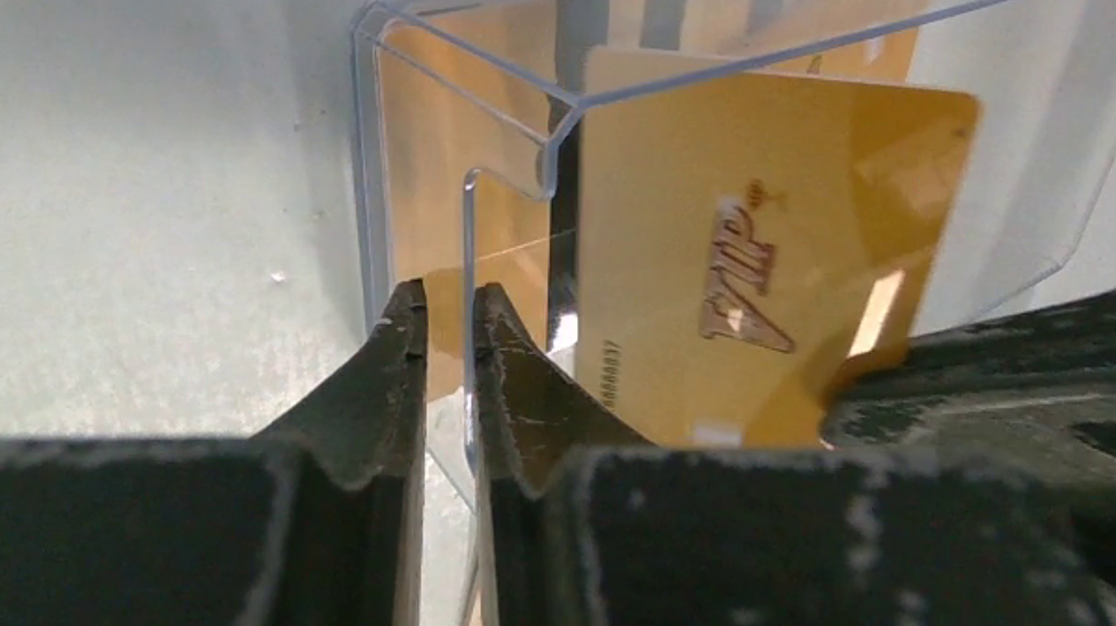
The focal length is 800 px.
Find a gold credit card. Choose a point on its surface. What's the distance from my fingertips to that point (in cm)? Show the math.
Where the fingertips would meet: at (455, 301), depth ≈ 14.9 cm
Gold credit card: at (768, 179), depth ≈ 12.5 cm
Forward = object depth - fingertip depth = 12.5 - 14.9 = -2.4 cm
Right of the fingertips ≈ 4.9 cm
Down from the fingertips ≈ -2.2 cm
Total distance = √(forward² + right² + down²) = √((-2.4)² + 4.9² + (-2.2)²) = 5.9 cm
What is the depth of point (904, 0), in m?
0.243
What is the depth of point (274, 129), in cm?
14.6
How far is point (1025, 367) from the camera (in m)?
0.119
